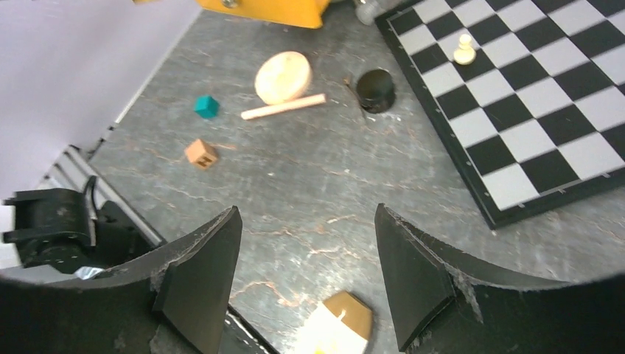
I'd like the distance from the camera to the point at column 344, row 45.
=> 46.5 centimeters
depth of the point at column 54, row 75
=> 57.1 centimeters
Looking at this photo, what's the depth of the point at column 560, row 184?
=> 28.3 centimeters
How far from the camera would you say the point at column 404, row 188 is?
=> 35.6 centimeters
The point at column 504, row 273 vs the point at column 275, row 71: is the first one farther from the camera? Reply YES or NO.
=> NO
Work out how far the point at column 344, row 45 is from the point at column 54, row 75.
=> 52.4 centimeters
